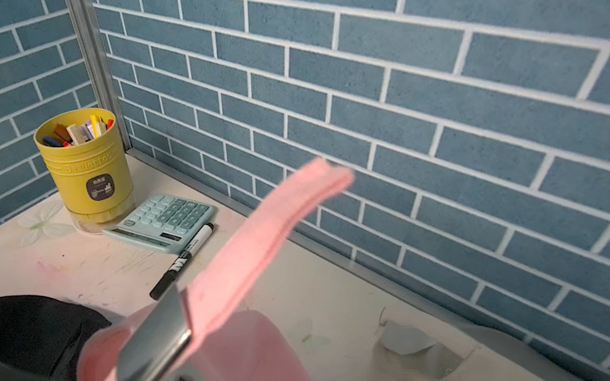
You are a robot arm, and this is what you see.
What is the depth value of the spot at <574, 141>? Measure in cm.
About 36.5 centimetres.
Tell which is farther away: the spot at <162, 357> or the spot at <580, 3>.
The spot at <580, 3>.
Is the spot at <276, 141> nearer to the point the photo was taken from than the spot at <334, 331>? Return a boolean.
False
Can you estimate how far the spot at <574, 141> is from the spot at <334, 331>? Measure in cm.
About 29.1 centimetres.
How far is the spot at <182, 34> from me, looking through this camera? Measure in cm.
About 54.1 centimetres.
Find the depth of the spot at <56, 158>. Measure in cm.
About 46.3 centimetres.
